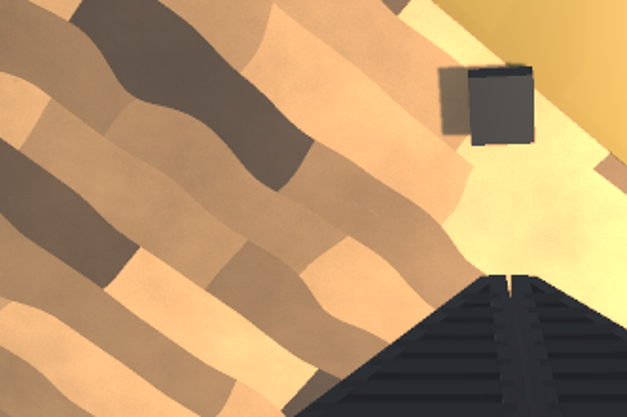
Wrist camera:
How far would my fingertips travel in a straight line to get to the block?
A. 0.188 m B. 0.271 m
A. 0.188 m
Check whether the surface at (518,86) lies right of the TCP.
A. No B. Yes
B. Yes
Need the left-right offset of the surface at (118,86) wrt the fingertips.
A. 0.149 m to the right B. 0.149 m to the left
B. 0.149 m to the left
